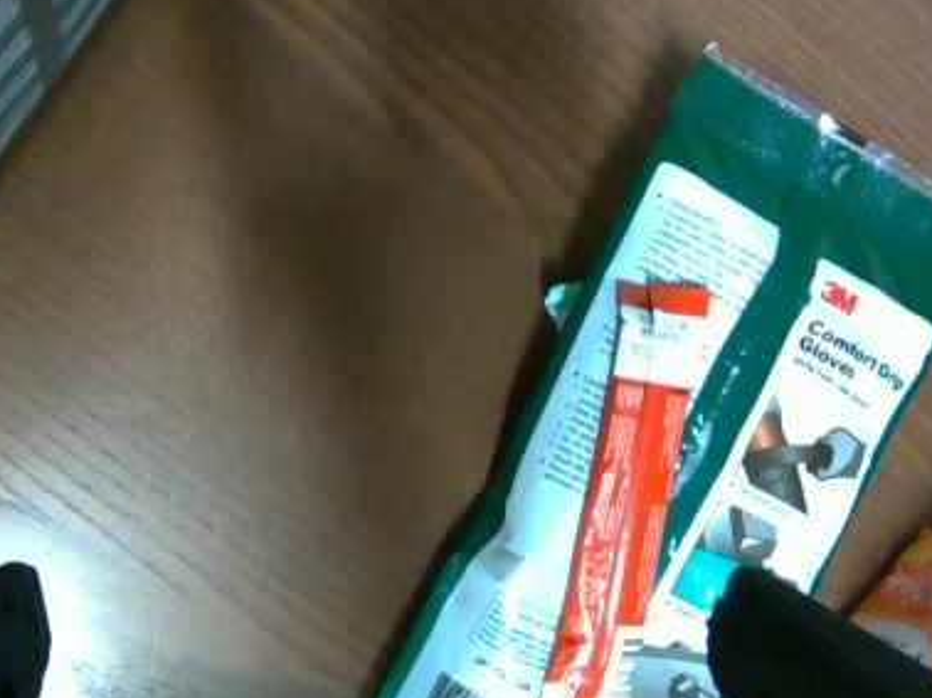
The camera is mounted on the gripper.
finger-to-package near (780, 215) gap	9 inches
